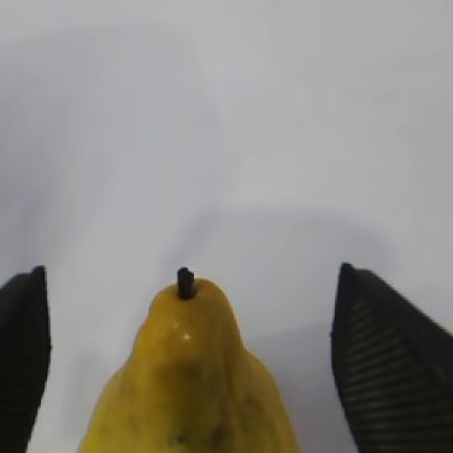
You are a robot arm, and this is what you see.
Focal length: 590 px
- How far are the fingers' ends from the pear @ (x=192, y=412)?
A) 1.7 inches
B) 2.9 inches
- A)
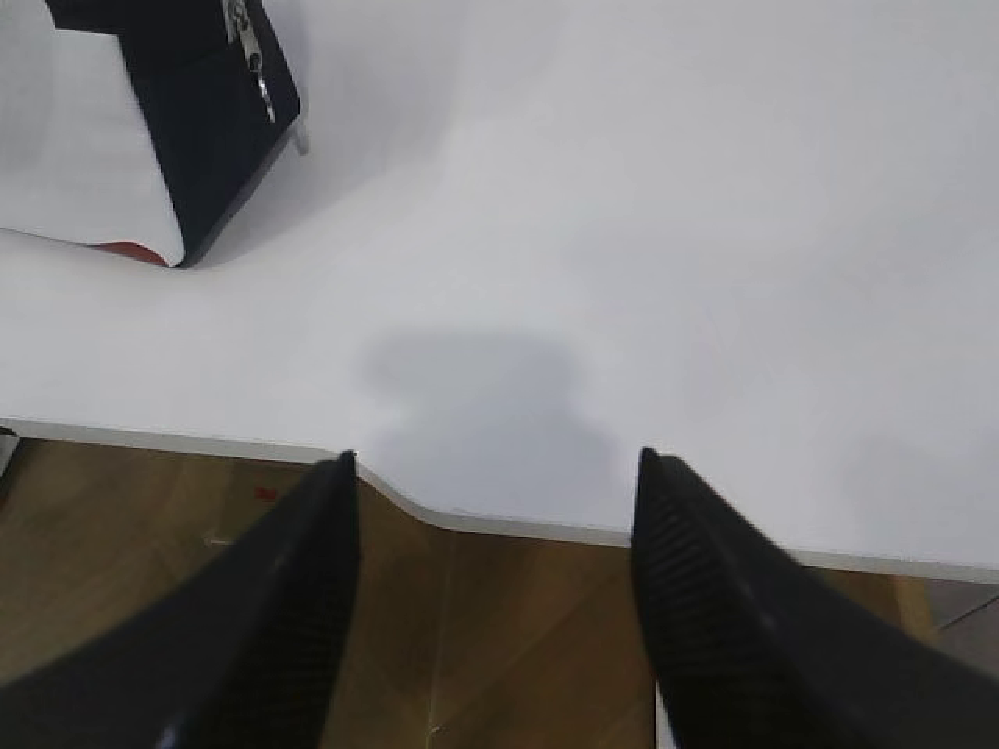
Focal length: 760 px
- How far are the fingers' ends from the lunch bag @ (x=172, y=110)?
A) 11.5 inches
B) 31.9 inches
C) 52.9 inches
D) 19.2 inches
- A)
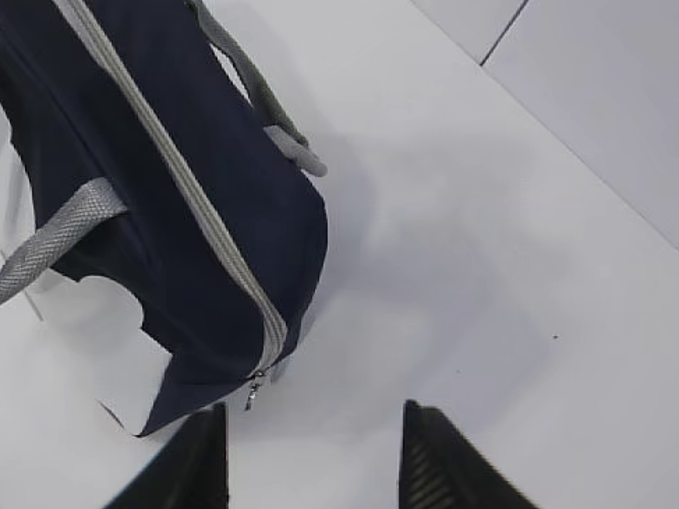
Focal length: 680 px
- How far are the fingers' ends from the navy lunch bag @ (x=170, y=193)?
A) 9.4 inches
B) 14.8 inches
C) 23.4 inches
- A)
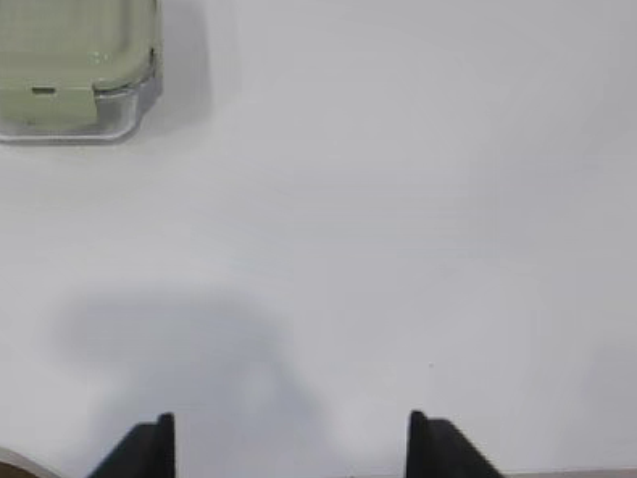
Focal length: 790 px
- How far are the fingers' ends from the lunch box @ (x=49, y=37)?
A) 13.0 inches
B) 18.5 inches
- A)
